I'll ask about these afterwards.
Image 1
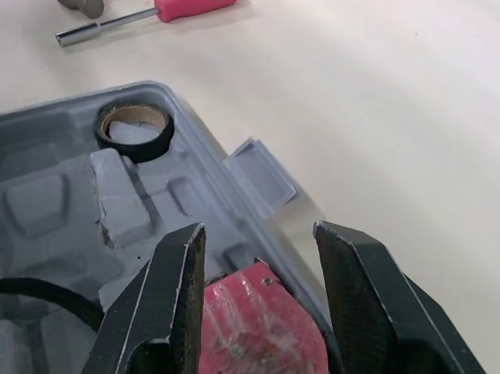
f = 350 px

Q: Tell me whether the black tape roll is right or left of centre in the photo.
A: left
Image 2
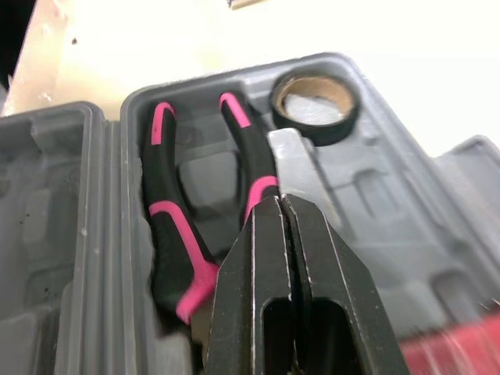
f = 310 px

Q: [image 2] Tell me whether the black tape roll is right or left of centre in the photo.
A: right
